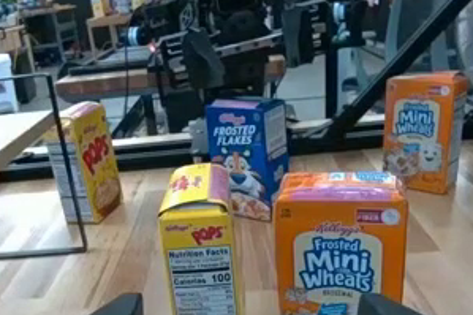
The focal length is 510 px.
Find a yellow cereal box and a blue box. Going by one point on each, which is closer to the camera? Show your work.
Yellow cereal box: pixel (195, 216), depth ≈ 28.6 cm
Blue box: pixel (247, 138), depth ≈ 52.1 cm
Depths: 28.6 < 52.1
Answer: yellow cereal box
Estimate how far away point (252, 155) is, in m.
0.525
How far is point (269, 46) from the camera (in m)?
0.549
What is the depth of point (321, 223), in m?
0.288
